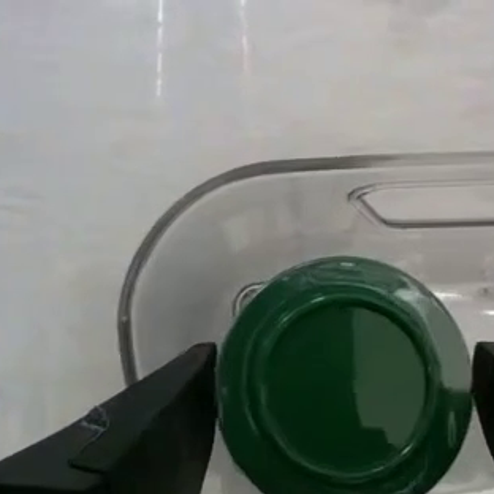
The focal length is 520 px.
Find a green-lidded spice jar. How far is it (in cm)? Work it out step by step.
Position in the image: (341, 410)
Edge pixels: (217, 389), (469, 389)
Size in the image = 469 - 217 = 252 px
Physical size ≈ 4.4 cm
Distance = focal length * physical size / size in the image = 520 * 4.4 / 252 = 9.1 cm
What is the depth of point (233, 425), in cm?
8.8
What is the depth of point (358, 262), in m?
0.10
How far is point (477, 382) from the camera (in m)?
0.10
